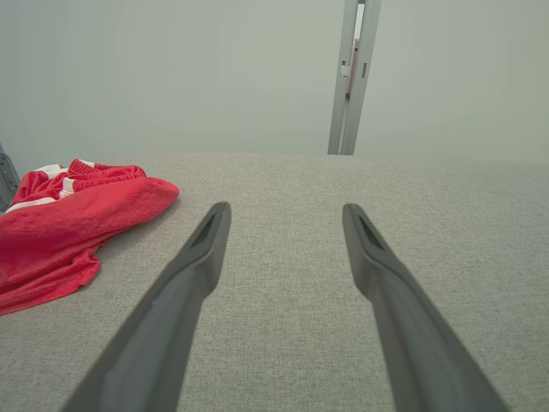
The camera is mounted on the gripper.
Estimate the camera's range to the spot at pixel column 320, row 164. around 46 centimeters
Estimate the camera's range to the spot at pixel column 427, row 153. around 82 centimeters
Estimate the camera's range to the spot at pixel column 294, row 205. around 35 centimeters
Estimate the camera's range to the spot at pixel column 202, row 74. around 72 centimeters
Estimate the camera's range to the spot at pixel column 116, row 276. around 25 centimeters
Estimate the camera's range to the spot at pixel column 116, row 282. around 25 centimeters
